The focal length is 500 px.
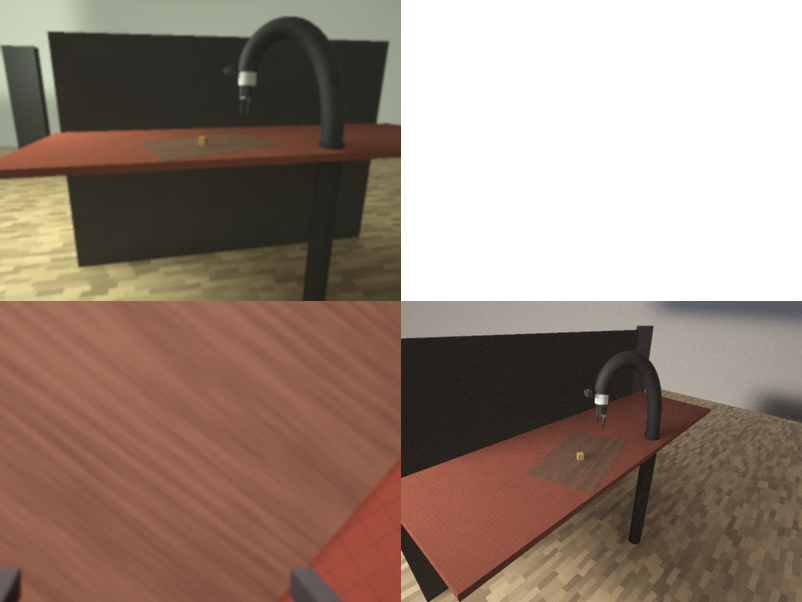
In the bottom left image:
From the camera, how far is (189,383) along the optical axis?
267 millimetres

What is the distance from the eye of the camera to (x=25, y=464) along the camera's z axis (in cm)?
26.2

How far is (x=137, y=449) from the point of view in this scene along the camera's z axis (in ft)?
0.88

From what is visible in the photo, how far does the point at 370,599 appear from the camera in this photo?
0.30 m

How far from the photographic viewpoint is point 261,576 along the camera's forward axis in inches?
11.28

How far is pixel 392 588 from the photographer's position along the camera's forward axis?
11.70 inches

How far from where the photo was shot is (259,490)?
11.01 inches

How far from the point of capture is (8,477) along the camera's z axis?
0.861 ft
